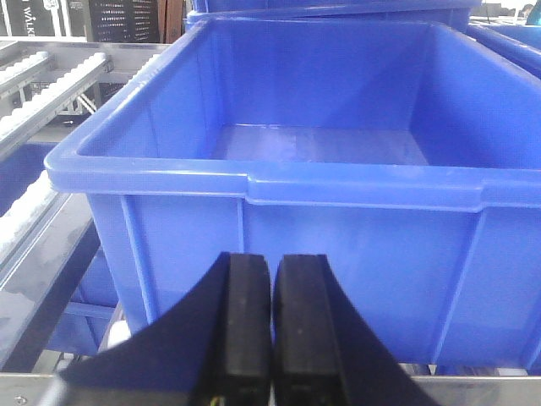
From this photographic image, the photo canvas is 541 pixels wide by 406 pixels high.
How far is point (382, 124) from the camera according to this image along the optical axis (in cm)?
68.0

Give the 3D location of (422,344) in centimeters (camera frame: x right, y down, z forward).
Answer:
(11.5, 11.5, 30.1)

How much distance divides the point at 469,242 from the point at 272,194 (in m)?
0.121

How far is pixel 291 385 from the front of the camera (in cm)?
7.3

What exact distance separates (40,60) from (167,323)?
1.060m

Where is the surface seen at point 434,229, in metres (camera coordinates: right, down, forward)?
(0.100, 0.026, 0.243)

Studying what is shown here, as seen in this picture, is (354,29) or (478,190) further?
(354,29)

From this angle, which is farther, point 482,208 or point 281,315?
point 482,208

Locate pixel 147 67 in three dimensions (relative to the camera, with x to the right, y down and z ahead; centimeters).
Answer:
(-10.7, -11.1, 39.8)

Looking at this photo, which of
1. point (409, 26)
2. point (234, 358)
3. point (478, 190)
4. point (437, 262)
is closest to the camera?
point (234, 358)

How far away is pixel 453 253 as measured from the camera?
25.3 centimetres

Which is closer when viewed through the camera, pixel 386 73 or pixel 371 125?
pixel 386 73

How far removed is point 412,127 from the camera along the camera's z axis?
662 millimetres

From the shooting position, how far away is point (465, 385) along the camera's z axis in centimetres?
28.9

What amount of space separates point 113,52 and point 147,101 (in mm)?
764

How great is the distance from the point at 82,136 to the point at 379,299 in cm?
21.9

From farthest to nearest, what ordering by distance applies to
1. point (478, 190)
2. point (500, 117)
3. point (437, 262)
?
point (500, 117), point (437, 262), point (478, 190)

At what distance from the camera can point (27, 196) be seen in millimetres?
529

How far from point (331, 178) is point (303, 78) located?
1.509ft

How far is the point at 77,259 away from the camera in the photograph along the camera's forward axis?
1.317ft

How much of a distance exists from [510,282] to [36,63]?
3.319 feet

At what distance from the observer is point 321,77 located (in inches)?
25.50

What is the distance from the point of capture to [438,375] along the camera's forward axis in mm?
309
